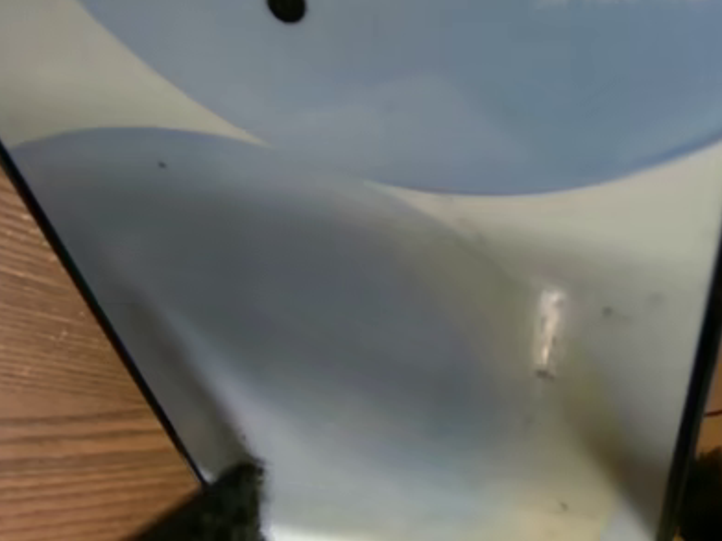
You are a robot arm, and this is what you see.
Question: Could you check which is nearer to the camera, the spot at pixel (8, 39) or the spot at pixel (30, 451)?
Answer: the spot at pixel (8, 39)

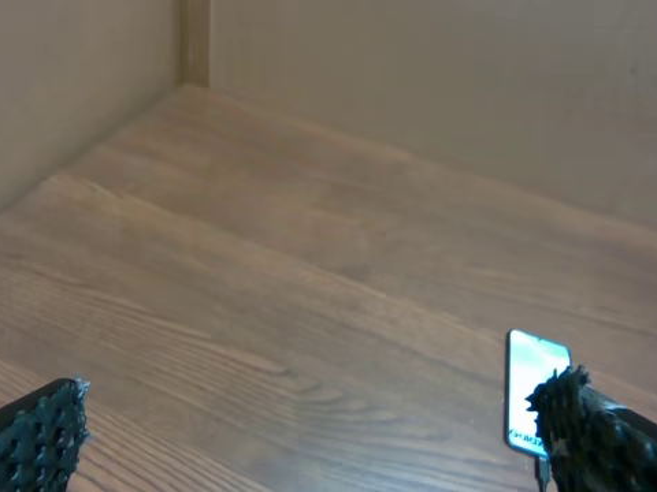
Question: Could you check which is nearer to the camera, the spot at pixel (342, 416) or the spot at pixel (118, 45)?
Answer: the spot at pixel (342, 416)

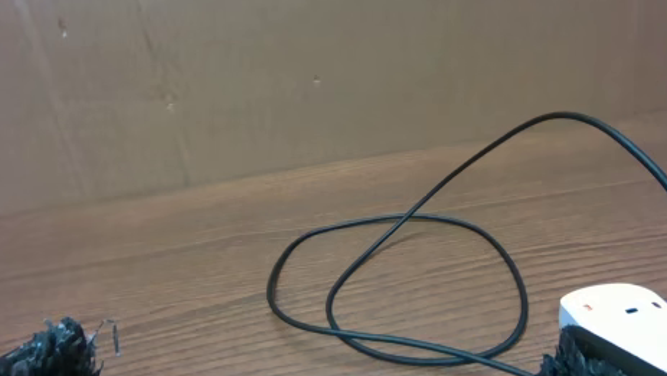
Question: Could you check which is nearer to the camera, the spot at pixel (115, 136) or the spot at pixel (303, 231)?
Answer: the spot at pixel (303, 231)

